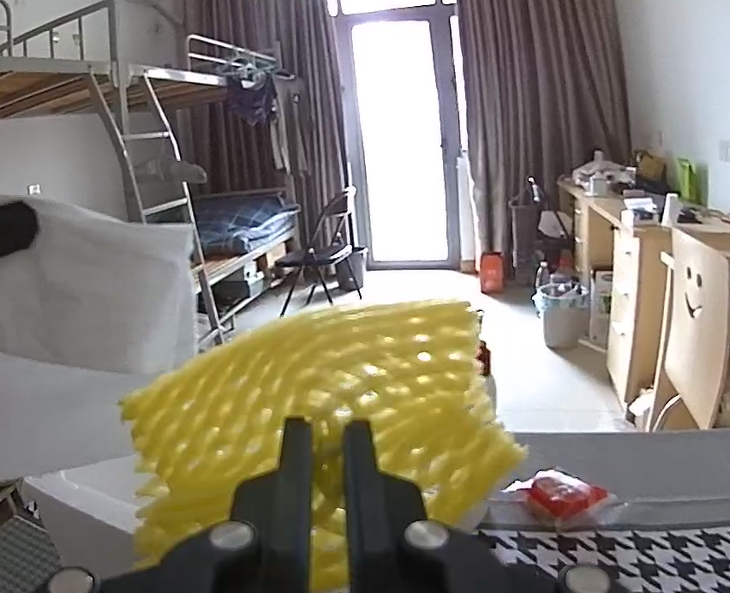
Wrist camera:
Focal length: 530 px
1. The point at x=493, y=90 is how far from the camera? No need to be exact. Tell me briefly.
About 11 feet from the camera.
2. Depth reading at the point at x=32, y=45? No need to be exact. Answer in a sentence.
It's roughly 7 feet from the lens.
3. Range to the point at x=456, y=230? No need to be exact. Tell me briefly.
Somewhere near 13 feet.
4. What is the depth value of the point at x=252, y=224? No need to be exact. Tell me briefly.
Depth: 11 feet.
